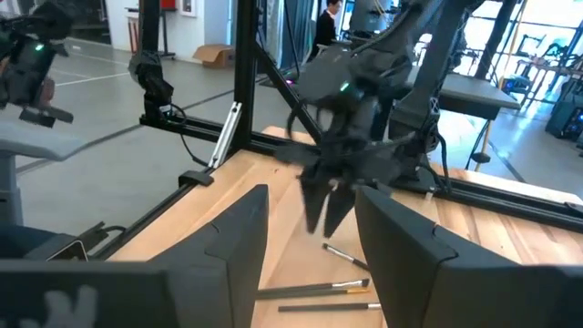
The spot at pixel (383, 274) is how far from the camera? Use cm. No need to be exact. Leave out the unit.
8
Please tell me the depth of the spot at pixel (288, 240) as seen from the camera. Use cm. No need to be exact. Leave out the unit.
43
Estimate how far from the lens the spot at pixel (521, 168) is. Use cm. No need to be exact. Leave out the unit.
301
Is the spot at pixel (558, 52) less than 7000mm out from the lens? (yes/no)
yes
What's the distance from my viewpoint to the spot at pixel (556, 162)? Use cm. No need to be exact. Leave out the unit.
325
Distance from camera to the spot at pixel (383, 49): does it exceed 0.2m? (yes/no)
yes
